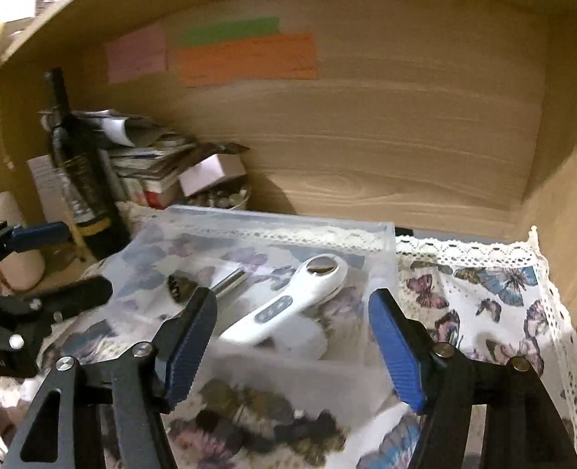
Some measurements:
the metal cylinder near (228, 281) depth from viewpoint (centimeters) = 30.4
the butterfly-print cloth near (473, 301) compared to the spot at (494, 165), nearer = butterfly-print cloth near (473, 301)
the dark bottle near (80, 169) camera distance (centimeters) = 28.9
direct distance the butterfly-print cloth near (473, 301)–the metal cylinder near (228, 281) (centimeters) = 26.9
